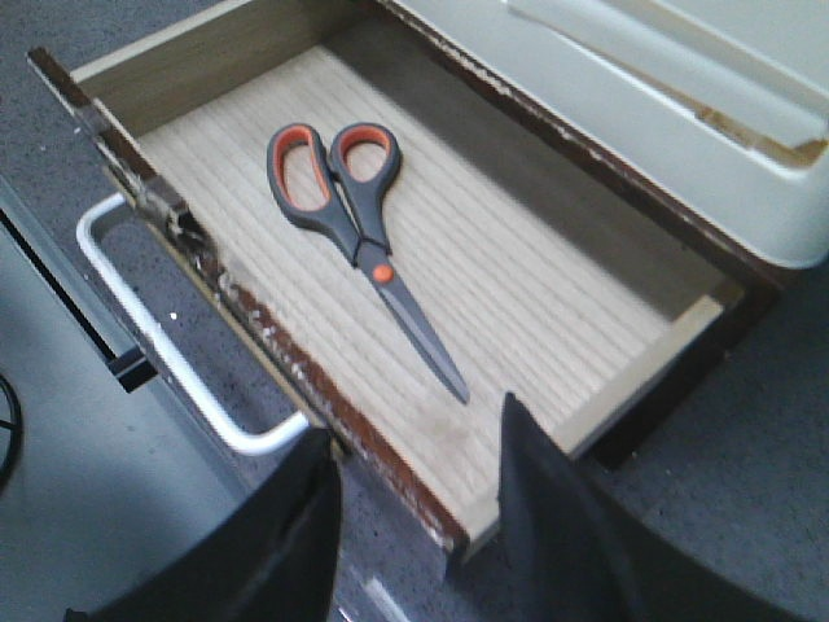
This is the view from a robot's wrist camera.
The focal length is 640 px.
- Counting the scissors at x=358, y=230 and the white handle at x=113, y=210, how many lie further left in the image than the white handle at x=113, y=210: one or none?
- none
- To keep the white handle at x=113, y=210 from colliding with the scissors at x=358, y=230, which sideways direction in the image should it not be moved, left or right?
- right
